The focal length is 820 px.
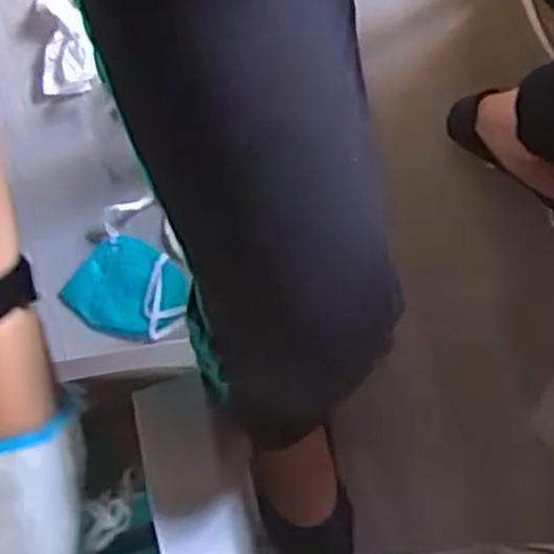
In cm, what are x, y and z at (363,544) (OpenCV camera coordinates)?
(9.1, 27.5, 87.8)

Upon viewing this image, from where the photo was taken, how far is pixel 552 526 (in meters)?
0.885

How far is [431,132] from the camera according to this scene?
97.1 centimetres

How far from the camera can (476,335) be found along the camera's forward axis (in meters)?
0.944

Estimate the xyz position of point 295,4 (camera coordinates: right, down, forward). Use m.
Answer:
(0.011, -0.158, 0.462)

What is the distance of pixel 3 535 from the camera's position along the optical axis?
1.478 feet

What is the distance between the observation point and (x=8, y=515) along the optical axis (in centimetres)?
45.1

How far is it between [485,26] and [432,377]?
42.6cm

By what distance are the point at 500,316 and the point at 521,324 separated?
0.98 inches

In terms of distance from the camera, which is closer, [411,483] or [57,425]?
[57,425]

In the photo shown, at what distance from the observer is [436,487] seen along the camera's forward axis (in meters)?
0.906

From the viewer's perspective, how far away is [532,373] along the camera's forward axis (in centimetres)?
93.1

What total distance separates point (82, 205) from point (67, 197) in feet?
0.069

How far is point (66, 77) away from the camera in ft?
3.205

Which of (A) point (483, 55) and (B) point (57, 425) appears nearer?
(B) point (57, 425)

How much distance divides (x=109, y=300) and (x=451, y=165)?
1.410ft

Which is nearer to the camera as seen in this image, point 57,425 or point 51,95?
point 57,425

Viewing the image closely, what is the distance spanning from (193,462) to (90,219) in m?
0.508

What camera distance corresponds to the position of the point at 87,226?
0.957 meters

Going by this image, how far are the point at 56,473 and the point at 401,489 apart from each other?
0.520m

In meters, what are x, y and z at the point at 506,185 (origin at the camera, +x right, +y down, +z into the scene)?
(0.275, -0.111, 0.972)
